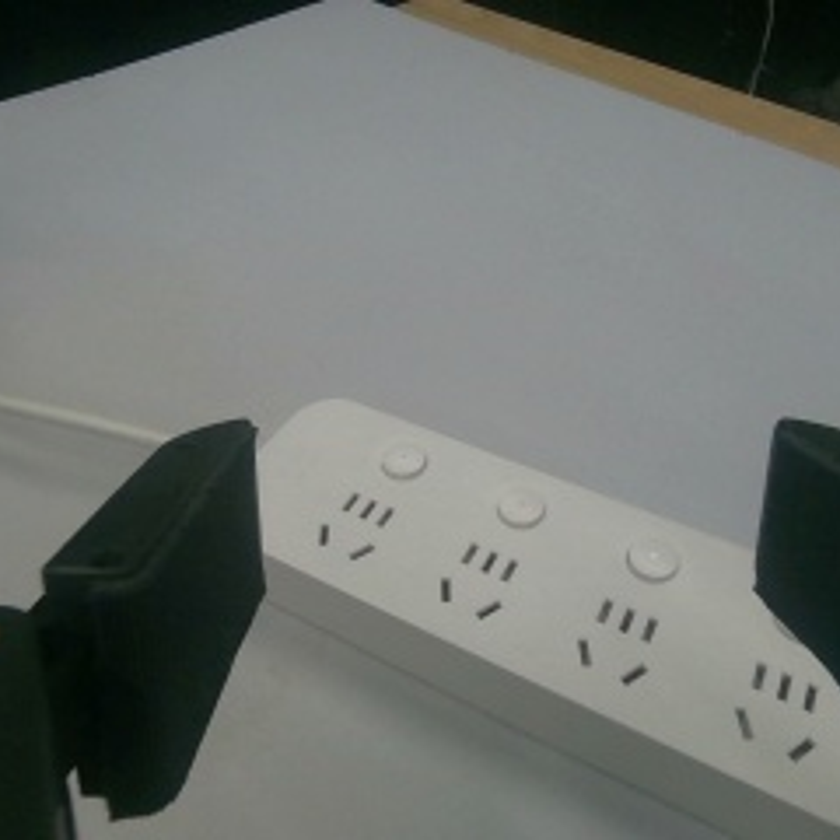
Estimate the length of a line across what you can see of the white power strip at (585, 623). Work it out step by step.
Real size ≈ 7.3 cm
Edges: (531, 733), (642, 511)
Apparent size = √((642 − 531)² + (733 − 511)²) = 248 px
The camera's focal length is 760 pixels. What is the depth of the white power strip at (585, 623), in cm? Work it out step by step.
Depth = focal length × real size ÷ apparent size = 760 × 7.3 ÷ 248 = 22.4 cm
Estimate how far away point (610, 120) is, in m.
0.483
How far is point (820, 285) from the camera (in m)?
0.360
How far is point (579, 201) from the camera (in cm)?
41.6
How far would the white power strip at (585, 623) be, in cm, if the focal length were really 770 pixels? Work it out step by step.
Depth = focal length × real size ÷ apparent size = 770 × 7.3 ÷ 248 = 22.7 cm
